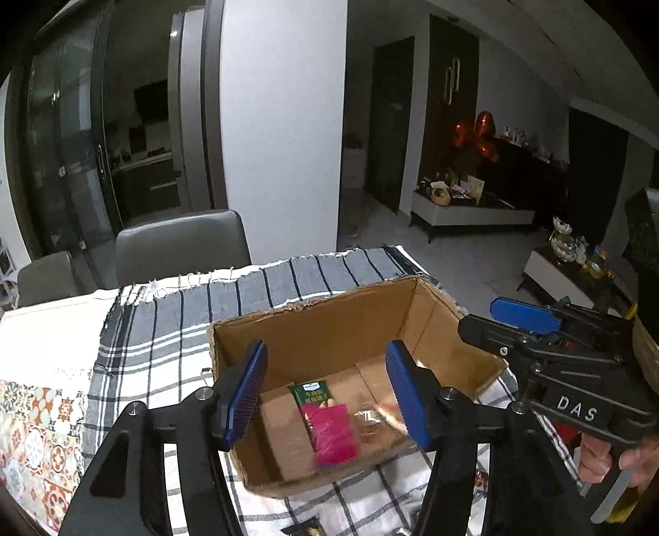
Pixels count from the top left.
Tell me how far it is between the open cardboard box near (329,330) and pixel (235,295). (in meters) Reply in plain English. approx 0.277 m
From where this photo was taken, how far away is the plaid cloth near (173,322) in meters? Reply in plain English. The depth is 0.409 m.
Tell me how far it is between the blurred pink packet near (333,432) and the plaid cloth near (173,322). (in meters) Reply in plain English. Around 0.349 m.
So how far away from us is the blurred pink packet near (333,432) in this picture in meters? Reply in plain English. 0.249 m.
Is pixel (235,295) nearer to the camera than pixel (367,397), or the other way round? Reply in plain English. Pretty sure it's pixel (367,397).
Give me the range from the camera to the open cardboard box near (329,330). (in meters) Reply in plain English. 0.272 m.
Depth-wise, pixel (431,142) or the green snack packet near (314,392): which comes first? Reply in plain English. That's the green snack packet near (314,392).
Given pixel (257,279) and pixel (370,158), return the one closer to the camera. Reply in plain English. Pixel (257,279) sits closer.
